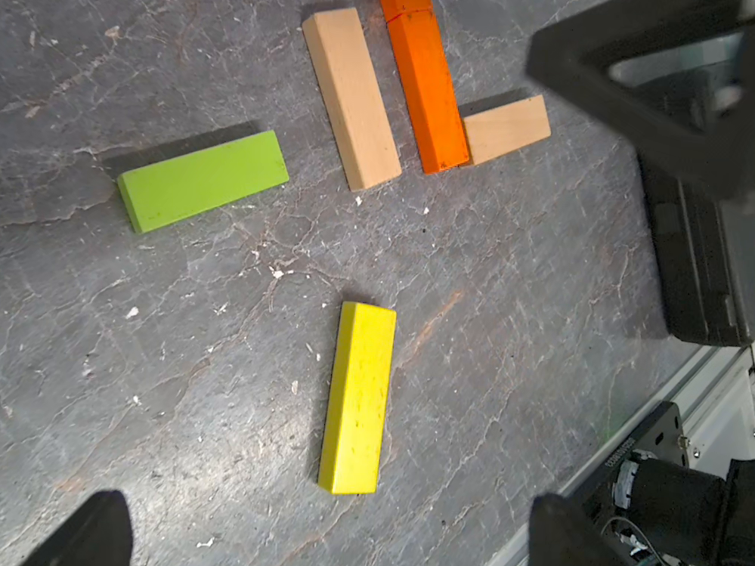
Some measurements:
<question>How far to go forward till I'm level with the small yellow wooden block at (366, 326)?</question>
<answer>15.5 cm</answer>
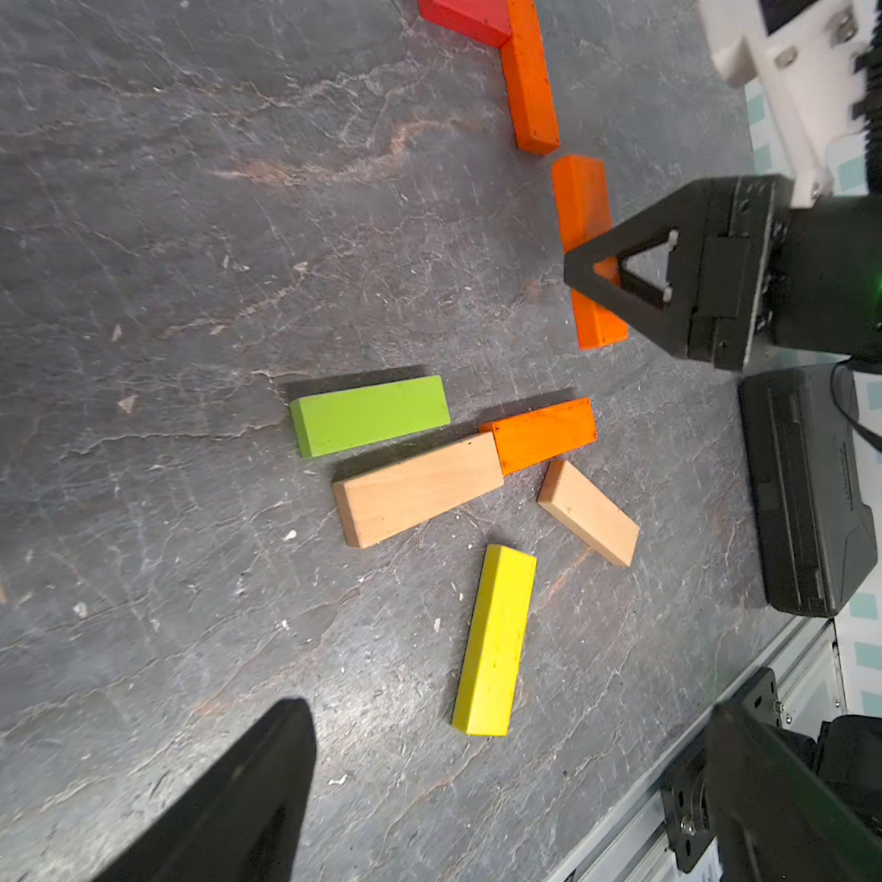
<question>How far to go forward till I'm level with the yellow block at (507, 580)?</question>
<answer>15.6 cm</answer>
